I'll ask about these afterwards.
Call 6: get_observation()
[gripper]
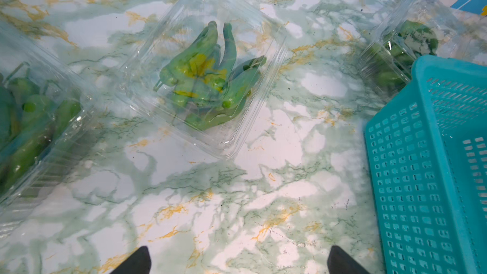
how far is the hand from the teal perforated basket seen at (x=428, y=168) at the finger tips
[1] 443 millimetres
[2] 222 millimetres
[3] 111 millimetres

[2] 222 millimetres

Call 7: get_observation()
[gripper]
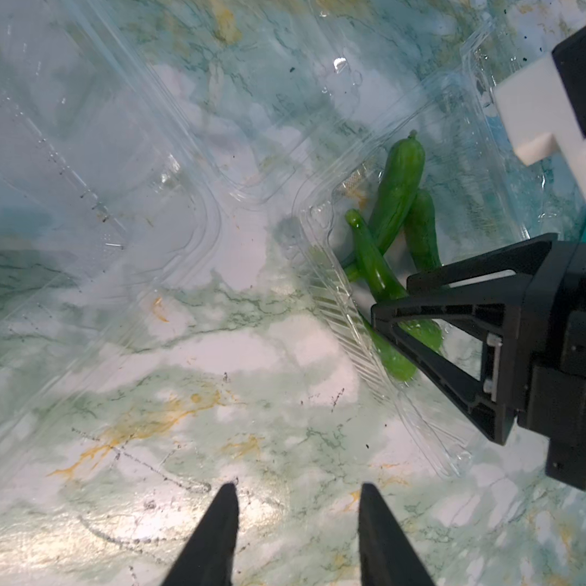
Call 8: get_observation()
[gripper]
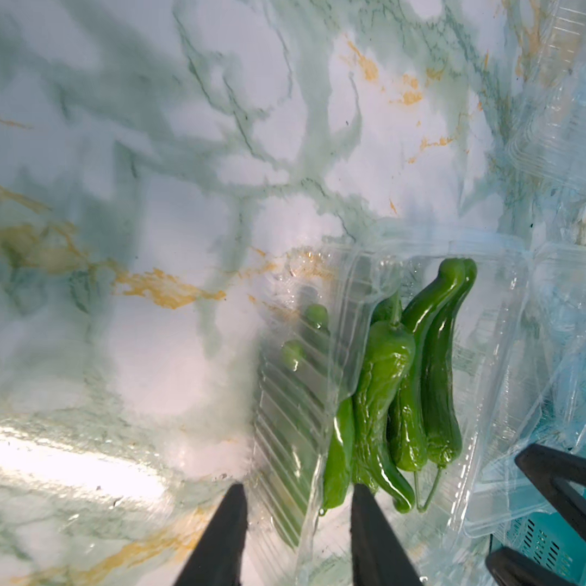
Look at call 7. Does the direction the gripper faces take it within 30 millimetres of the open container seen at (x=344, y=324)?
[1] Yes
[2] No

[2] No

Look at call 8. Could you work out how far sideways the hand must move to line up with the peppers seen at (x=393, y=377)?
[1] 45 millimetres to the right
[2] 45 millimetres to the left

[1] 45 millimetres to the right

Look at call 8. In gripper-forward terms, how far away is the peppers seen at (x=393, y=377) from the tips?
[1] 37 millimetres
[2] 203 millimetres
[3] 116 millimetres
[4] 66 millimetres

[4] 66 millimetres

